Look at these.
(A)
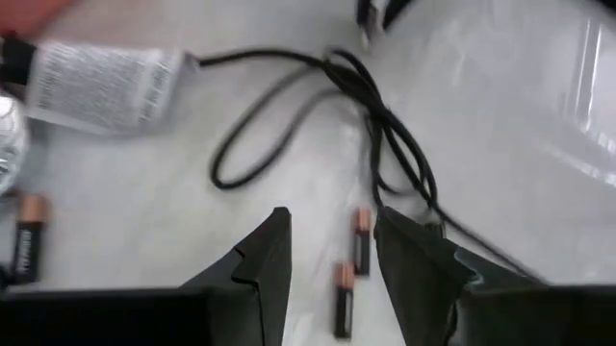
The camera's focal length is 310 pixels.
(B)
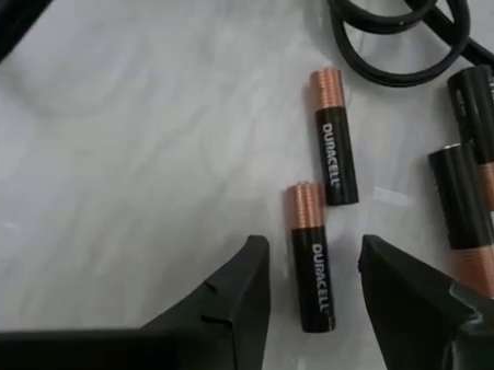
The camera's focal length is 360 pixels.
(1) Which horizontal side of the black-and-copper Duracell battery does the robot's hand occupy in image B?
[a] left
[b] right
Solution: a
